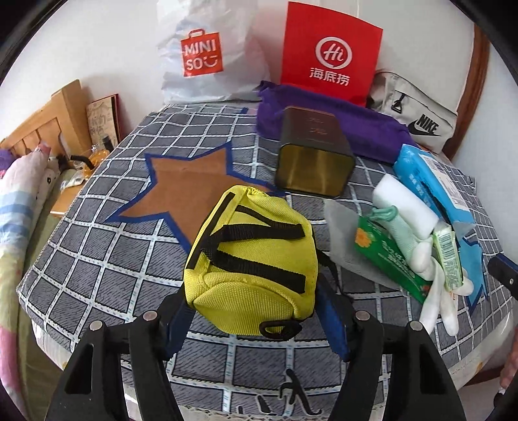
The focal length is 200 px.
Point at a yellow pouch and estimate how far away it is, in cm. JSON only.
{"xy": [251, 272], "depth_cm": 9.3}
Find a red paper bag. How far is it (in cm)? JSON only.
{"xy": [346, 69], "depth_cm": 32.3}
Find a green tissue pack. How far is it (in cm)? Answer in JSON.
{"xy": [375, 243], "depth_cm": 16.1}
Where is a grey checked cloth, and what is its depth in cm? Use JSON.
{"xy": [112, 272], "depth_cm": 14.4}
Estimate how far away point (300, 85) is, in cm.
38.4
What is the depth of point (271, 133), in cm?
28.3
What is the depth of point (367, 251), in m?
0.157
